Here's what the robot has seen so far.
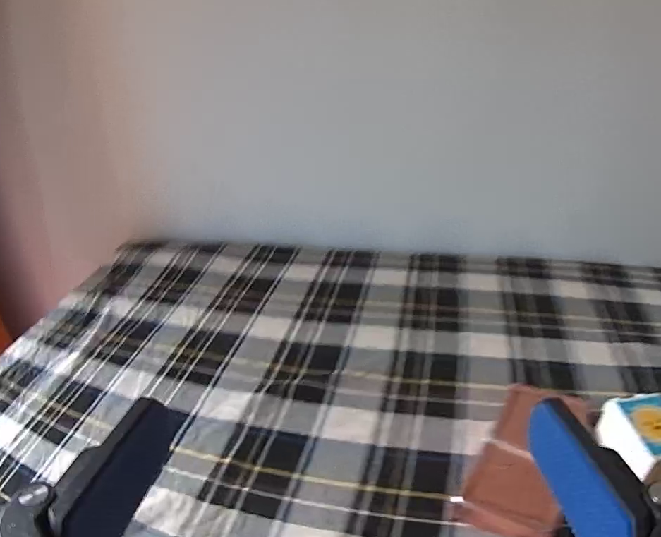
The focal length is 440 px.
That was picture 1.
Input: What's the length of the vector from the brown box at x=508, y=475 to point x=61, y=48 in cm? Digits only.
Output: 50.8
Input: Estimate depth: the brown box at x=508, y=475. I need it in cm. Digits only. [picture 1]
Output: 14.4
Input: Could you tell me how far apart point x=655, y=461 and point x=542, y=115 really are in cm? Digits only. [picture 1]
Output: 24.3
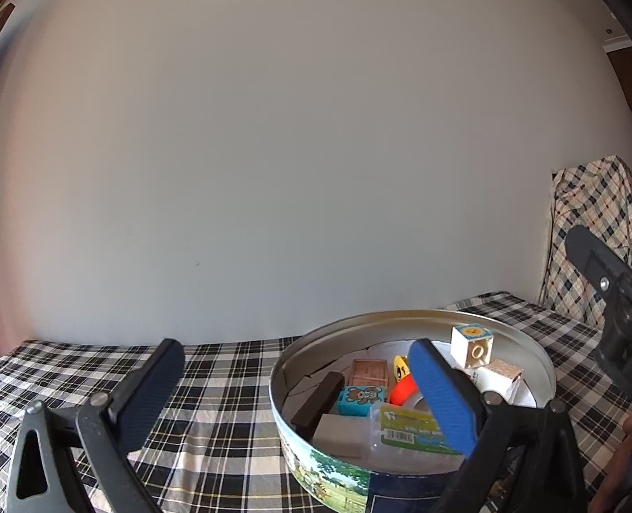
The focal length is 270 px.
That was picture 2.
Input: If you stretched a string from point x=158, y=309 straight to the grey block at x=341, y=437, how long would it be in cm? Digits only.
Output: 36.8
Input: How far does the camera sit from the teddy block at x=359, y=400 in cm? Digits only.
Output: 20.5
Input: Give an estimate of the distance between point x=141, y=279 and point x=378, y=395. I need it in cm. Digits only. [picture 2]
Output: 40.1
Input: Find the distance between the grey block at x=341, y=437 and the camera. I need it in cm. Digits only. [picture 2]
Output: 17.3
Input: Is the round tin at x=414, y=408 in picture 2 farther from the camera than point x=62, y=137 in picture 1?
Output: nope
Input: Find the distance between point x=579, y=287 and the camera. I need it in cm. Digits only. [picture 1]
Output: 27.8
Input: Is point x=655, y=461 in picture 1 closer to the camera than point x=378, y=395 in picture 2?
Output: yep
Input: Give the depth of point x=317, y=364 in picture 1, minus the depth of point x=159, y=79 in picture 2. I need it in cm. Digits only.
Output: -10.0
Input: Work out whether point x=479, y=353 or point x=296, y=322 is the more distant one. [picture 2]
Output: point x=296, y=322
